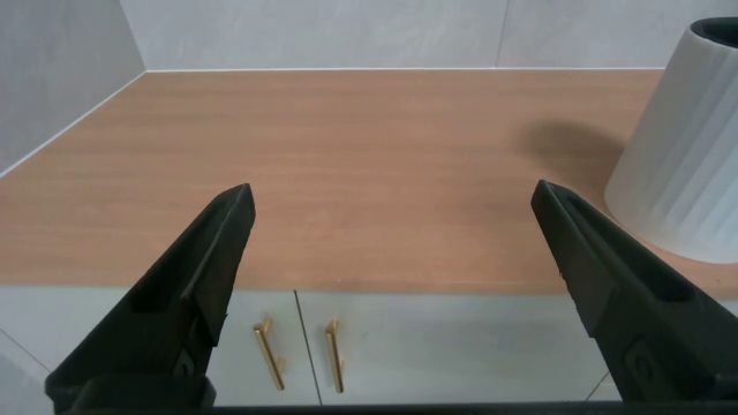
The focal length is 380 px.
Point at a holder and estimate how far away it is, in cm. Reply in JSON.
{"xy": [680, 138], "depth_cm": 34.9}
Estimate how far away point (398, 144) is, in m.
0.577
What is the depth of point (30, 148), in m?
0.576
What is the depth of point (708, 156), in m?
0.337
